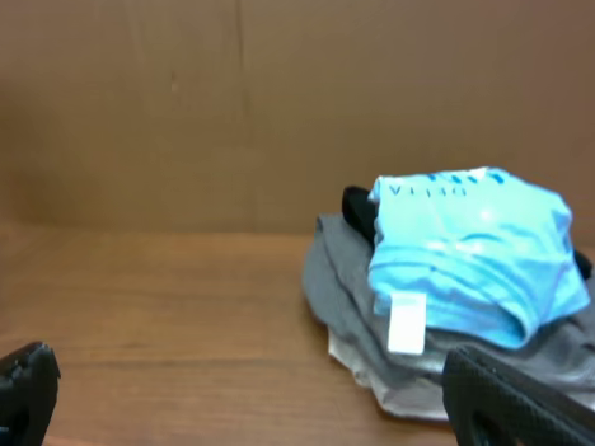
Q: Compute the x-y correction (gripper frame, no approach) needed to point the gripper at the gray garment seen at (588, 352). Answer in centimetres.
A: right 27.1 centimetres and down 16.5 centimetres
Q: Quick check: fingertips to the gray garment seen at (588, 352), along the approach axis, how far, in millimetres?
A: 183 millimetres
